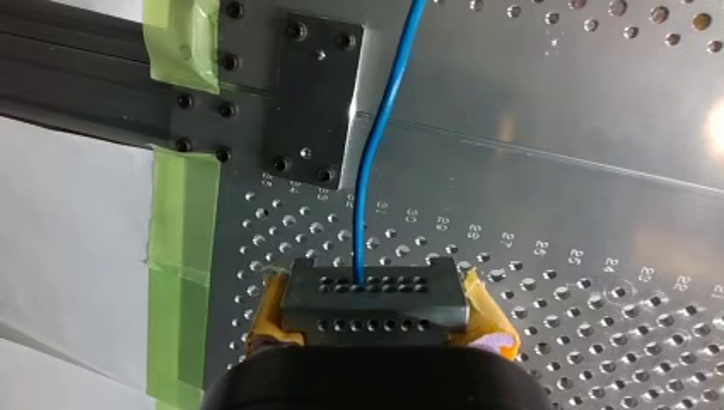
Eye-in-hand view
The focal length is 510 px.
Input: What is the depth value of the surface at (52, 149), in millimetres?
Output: About 378 millimeters.
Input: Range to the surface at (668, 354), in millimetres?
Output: 310 millimeters from the camera.
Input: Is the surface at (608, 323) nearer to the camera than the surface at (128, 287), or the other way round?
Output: Going with the surface at (608, 323).
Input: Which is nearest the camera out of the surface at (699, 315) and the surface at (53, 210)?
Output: The surface at (699, 315) is closer.
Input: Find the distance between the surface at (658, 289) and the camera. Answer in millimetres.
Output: Close to 300 millimeters.
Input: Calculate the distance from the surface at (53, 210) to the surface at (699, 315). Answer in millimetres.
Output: It comes to 450 millimeters.
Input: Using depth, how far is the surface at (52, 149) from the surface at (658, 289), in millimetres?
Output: Roughly 417 millimeters in a straight line.
